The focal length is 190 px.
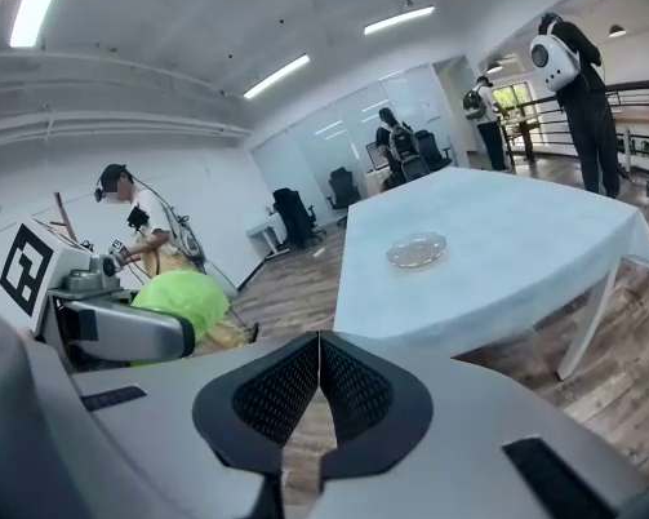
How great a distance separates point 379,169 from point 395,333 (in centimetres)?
327.2

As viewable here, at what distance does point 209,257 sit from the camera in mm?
2643

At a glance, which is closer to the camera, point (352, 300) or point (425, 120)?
point (352, 300)

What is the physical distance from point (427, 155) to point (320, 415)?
13.199 ft

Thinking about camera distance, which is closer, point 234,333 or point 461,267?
point 461,267

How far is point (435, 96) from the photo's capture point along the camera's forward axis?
2806 millimetres

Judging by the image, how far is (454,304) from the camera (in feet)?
0.983

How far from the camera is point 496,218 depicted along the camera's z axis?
0.417 meters

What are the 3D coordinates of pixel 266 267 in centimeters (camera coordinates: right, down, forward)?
(-104.7, 16.3, 347.0)

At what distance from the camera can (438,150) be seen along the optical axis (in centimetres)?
306.2

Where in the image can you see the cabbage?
(177, 298)

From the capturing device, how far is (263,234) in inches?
140.76

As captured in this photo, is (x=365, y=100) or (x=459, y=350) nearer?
(x=459, y=350)

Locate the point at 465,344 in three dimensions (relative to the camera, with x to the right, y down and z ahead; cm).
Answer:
(25.1, 15.9, 30.0)

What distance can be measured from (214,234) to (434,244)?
10.215ft

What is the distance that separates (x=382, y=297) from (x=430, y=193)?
687mm

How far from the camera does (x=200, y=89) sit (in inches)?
87.69

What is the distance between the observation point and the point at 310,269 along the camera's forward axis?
259.2 cm
